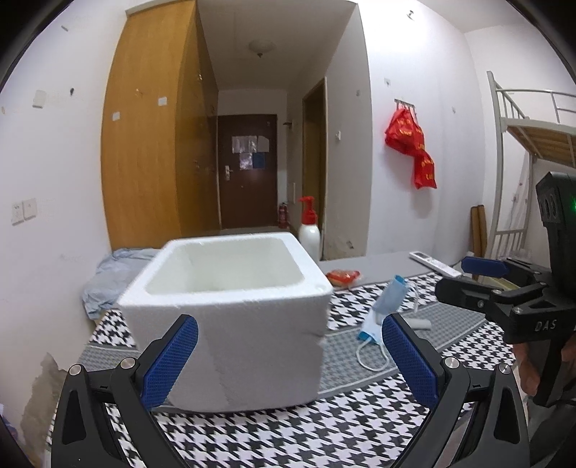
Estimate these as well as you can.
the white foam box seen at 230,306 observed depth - 6 inches.
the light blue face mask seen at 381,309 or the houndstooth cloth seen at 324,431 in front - The houndstooth cloth.
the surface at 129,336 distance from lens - 12 inches.
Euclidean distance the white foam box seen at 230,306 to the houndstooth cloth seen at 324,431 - 7 inches.
